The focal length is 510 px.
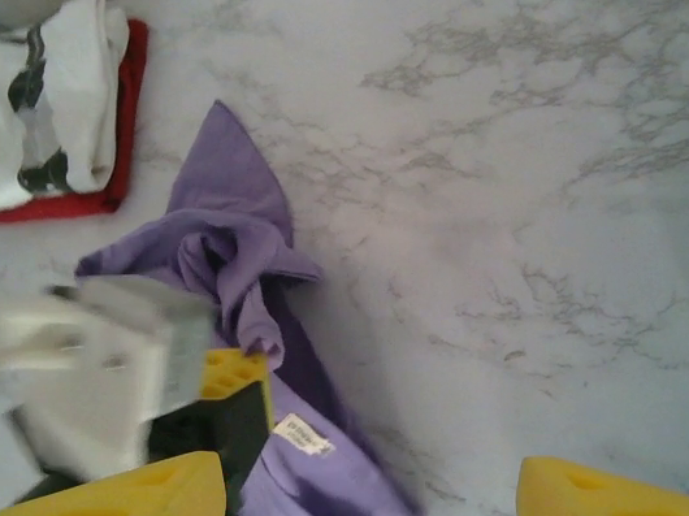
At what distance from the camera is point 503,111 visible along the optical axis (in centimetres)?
38.2

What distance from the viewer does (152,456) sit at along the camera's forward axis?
0.19 m

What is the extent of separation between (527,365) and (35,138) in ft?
1.76

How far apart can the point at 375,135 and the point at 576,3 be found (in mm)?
177

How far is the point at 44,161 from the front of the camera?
20.86 inches

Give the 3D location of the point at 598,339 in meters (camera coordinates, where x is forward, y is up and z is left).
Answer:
(0.322, -0.053, -0.165)

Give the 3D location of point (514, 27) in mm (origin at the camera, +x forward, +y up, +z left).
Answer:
(391, 175, -130)

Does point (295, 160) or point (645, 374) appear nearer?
point (645, 374)

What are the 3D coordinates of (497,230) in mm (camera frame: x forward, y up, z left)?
(367, 20, -111)

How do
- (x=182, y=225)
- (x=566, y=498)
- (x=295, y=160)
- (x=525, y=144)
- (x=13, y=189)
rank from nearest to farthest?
(x=566, y=498) → (x=525, y=144) → (x=182, y=225) → (x=295, y=160) → (x=13, y=189)

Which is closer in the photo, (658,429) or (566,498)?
(566,498)

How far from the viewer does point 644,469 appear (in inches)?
11.63

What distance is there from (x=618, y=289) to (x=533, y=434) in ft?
0.36

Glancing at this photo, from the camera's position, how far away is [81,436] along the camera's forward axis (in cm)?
17.4

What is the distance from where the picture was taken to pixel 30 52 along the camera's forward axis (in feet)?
1.96

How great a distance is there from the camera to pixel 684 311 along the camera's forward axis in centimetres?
30.2

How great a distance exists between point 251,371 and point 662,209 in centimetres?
27.3

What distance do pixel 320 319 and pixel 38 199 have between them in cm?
36.5

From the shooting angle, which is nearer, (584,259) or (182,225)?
(584,259)

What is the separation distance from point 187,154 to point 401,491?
379 mm

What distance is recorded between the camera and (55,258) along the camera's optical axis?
0.60m

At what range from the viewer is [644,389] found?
0.999 ft

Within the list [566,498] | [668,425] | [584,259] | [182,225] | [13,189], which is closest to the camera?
[566,498]
